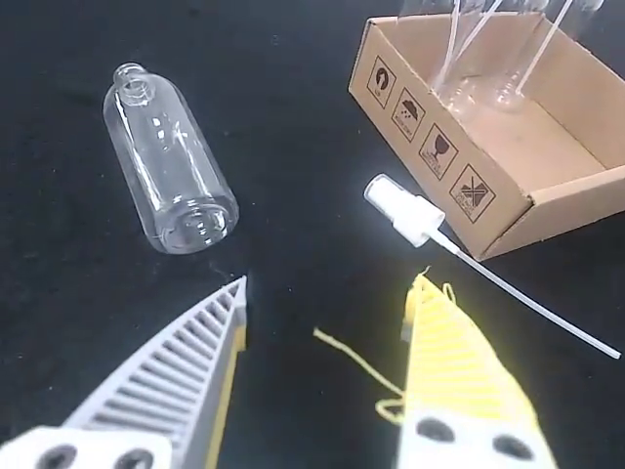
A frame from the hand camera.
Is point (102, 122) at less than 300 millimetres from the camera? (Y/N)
Y.

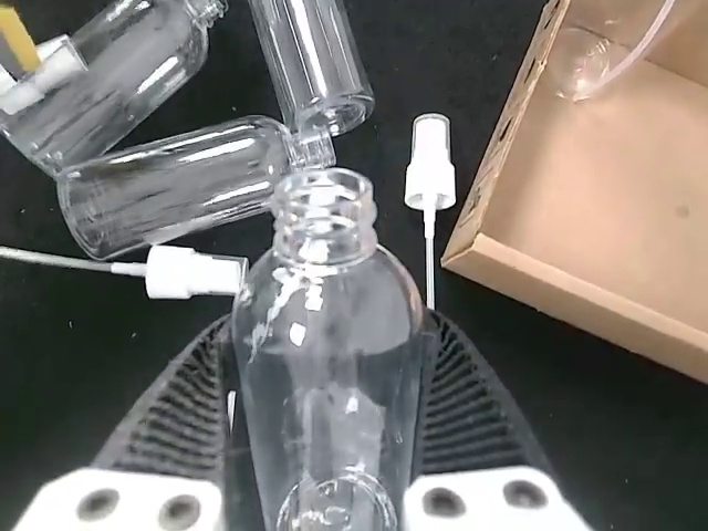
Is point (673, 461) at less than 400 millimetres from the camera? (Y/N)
Y.

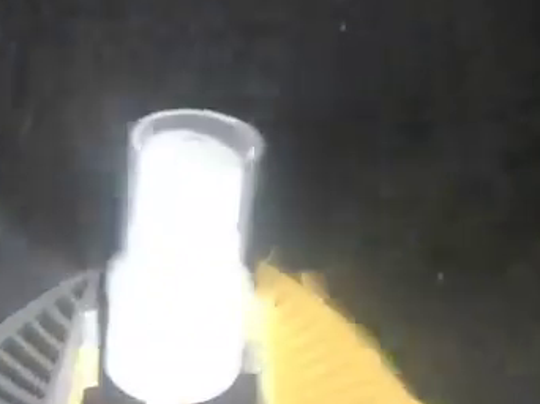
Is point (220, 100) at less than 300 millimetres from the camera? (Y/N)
Y.

